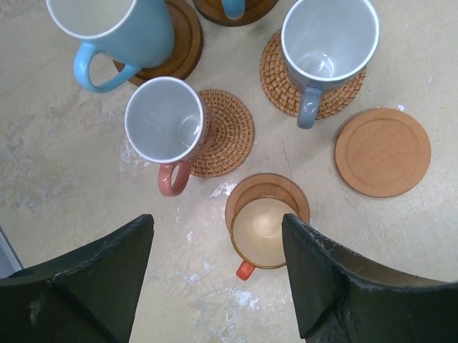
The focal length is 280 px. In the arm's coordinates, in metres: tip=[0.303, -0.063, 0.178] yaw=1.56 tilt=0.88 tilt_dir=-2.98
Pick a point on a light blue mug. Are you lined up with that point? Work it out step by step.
Light blue mug: pixel (132, 31)
Spot straight below the gripper: (245, 205)
Offset right in the image ≈ -0.087 m
Offset up in the image ≈ 0.144 m
Image right, in the arm's axes = (cos(yaw), sin(yaw)) = (cos(1.56), sin(1.56)) = (0.011, 1.000)
Image up, in the arm's axes = (-sin(yaw), cos(yaw)) = (-1.000, 0.011)
Move = offset right * image right + offset up * image up = -0.087 * (0.011, 1.000) + 0.144 * (-1.000, 0.011) = (-0.145, -0.085) m
New position = tip + move = (0.303, -0.063) + (-0.145, -0.085) = (0.158, -0.148) m
Length of the move = sqrt((-0.145)^2 + (-0.085)^2) = 0.168 m
Lined up (within 0.02 m)? 0.168 >= 0.02, so no
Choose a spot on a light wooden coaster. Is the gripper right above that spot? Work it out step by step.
Light wooden coaster: pixel (382, 146)
Spot straight below the gripper: (245, 205)
Offset right in the image ≈ 0.131 m
Offset up in the image ≈ 0.056 m
Image right, in the arm's axes = (cos(yaw), sin(yaw)) = (cos(1.56), sin(1.56)) = (0.011, 1.000)
Image up, in the arm's axes = (-sin(yaw), cos(yaw)) = (-1.000, 0.011)
Move = offset right * image right + offset up * image up = 0.131 * (0.011, 1.000) + 0.056 * (-1.000, 0.011) = (-0.055, 0.132) m
New position = tip + move = (0.303, -0.063) + (-0.055, 0.132) = (0.248, 0.069) m
Length of the move = sqrt((-0.055)^2 + 0.132^2) = 0.143 m
Lined up (within 0.02 m)? 0.143 >= 0.02, so no
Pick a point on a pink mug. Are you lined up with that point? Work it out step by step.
Pink mug: pixel (170, 126)
Spot straight below the gripper: (245, 205)
Offset right in the image ≈ -0.082 m
Offset up in the image ≈ 0.078 m
Image right, in the arm's axes = (cos(yaw), sin(yaw)) = (cos(1.56), sin(1.56)) = (0.011, 1.000)
Image up, in the arm's axes = (-sin(yaw), cos(yaw)) = (-1.000, 0.011)
Move = offset right * image right + offset up * image up = -0.082 * (0.011, 1.000) + 0.078 * (-1.000, 0.011) = (-0.079, -0.081) m
New position = tip + move = (0.303, -0.063) + (-0.079, -0.081) = (0.224, -0.144) m
Length of the move = sqrt((-0.079)^2 + (-0.081)^2) = 0.113 m
Lined up (within 0.02 m)? 0.113 >= 0.02, so no
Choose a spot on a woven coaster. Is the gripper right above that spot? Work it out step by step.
Woven coaster: pixel (230, 150)
Spot straight below the gripper: (245, 205)
Offset right in the image ≈ -0.024 m
Offset up in the image ≈ 0.055 m
Image right, in the arm's axes = (cos(yaw), sin(yaw)) = (cos(1.56), sin(1.56)) = (0.011, 1.000)
Image up, in the arm's axes = (-sin(yaw), cos(yaw)) = (-1.000, 0.011)
Move = offset right * image right + offset up * image up = -0.024 * (0.011, 1.000) + 0.055 * (-1.000, 0.011) = (-0.055, -0.023) m
New position = tip + move = (0.303, -0.063) + (-0.055, -0.023) = (0.248, -0.086) m
Length of the move = sqrt((-0.055)^2 + (-0.023)^2) = 0.060 m
Lined up (within 0.02 m)? 0.060 >= 0.02, so no
